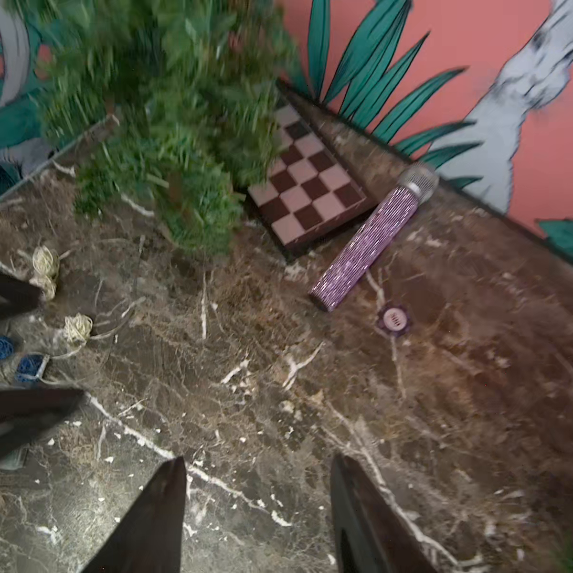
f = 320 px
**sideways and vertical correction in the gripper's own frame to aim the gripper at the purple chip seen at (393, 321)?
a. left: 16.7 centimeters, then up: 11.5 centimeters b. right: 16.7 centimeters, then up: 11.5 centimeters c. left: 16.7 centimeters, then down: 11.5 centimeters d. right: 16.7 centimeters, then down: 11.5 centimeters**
d.

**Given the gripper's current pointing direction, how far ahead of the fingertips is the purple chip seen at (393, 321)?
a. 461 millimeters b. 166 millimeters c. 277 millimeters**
c.

